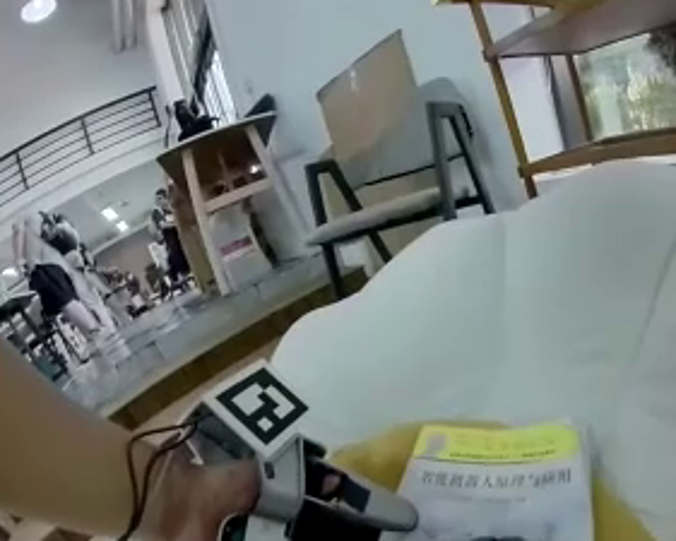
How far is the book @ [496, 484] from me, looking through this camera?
268 millimetres.
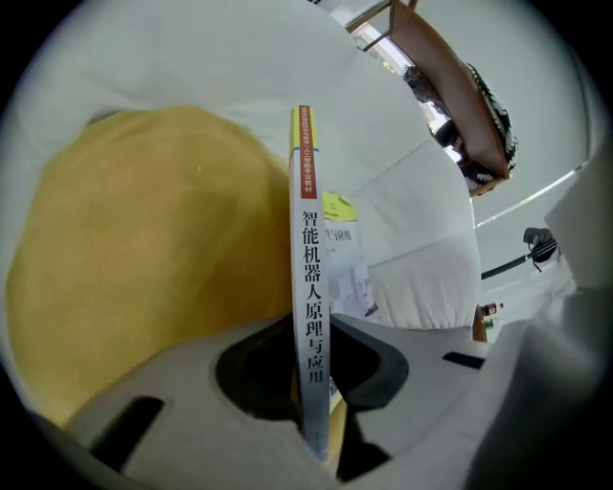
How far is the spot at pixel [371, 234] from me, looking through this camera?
247 millimetres.
